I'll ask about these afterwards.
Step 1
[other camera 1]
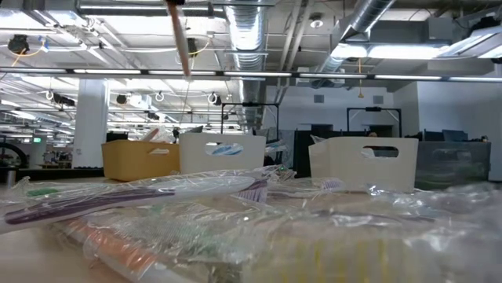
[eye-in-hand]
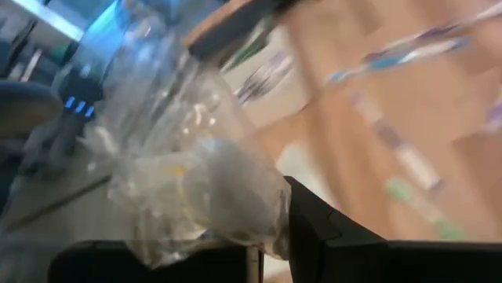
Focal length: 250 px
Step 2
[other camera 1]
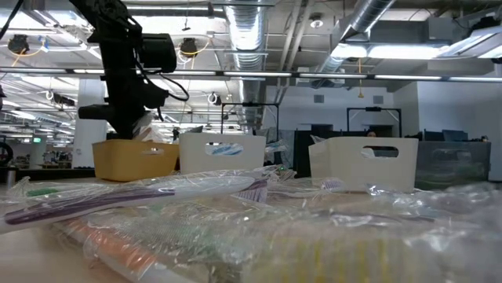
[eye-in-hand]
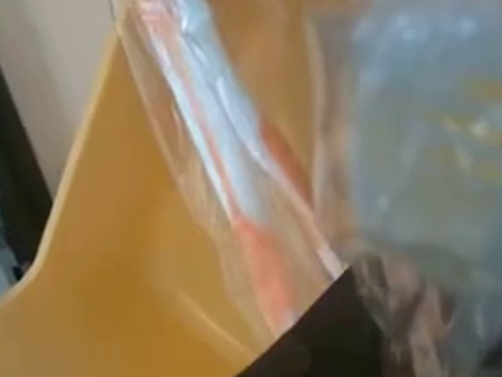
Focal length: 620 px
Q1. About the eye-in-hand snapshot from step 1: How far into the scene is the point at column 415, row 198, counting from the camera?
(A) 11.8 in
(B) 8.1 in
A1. A

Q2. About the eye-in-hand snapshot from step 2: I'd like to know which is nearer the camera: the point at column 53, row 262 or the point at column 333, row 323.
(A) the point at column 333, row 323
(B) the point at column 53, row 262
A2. A

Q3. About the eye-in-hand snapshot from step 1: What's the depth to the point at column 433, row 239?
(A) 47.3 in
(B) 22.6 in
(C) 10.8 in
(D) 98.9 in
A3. C

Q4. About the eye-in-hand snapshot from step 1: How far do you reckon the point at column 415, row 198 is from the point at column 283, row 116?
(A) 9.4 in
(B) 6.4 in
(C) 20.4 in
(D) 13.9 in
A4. A

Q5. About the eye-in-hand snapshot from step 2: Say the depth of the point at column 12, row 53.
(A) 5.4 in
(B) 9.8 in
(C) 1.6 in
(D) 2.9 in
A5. B

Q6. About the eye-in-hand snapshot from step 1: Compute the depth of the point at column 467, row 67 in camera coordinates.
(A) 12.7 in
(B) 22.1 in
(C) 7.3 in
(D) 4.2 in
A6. A

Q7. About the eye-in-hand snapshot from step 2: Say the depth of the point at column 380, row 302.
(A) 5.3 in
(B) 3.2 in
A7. B

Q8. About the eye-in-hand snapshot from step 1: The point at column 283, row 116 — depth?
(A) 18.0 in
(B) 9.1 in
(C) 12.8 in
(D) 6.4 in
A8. A

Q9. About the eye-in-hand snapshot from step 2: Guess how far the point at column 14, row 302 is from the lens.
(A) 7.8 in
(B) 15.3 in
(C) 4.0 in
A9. A

